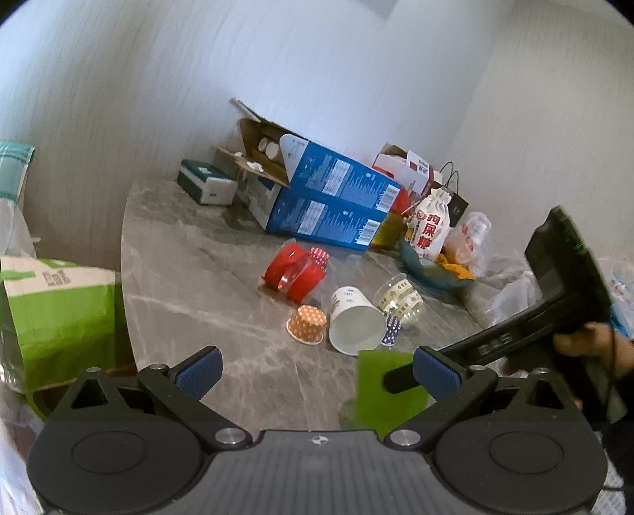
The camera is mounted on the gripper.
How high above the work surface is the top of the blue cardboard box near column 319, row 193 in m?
Around 0.191 m

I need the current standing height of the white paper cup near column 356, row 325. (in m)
Around 0.066 m

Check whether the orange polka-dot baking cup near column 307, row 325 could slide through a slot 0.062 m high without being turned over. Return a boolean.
True

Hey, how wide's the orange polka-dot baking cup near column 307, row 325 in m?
Around 0.046 m

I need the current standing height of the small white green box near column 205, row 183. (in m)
Around 0.063 m

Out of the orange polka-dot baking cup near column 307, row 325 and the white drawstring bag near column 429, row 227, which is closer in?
The orange polka-dot baking cup

